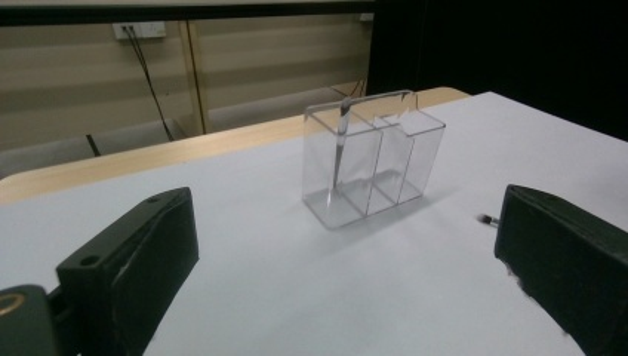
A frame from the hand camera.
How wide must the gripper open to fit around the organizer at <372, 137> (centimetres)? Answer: roughly 13cm
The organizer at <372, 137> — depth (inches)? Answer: roughly 10in
